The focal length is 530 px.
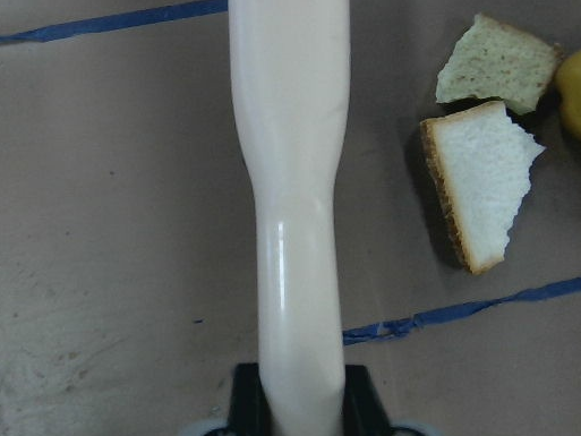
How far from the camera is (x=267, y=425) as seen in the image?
0.445ft

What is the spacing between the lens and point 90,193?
1.106ft

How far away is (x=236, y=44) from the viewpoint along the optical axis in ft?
0.49

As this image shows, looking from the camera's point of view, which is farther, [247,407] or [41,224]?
[41,224]

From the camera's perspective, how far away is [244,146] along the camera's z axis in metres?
0.15

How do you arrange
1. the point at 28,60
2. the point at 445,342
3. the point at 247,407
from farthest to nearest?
1. the point at 445,342
2. the point at 28,60
3. the point at 247,407

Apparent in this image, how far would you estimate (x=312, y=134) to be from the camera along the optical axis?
0.15 meters

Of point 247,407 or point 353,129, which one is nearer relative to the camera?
point 247,407

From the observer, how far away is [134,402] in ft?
1.14

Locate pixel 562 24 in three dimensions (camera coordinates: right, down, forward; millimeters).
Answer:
(187, -134, 367)

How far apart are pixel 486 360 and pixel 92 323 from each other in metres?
0.27

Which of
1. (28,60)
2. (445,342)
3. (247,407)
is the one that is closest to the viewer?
(247,407)

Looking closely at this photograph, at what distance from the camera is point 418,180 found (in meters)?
0.36

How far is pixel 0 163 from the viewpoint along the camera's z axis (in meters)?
0.33

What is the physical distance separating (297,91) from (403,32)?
0.24 meters

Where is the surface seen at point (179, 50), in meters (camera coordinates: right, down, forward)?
(-0.072, -0.109, 0.341)

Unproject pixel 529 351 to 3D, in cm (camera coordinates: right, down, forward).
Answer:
(16.6, 9.3, 37.5)

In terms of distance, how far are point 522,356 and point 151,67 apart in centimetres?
31.9

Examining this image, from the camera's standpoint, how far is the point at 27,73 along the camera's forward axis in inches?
13.02

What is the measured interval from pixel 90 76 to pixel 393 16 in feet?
0.67

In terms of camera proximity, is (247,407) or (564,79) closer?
(247,407)

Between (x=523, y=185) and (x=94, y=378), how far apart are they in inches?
12.18

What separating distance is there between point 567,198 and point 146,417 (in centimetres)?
32.2
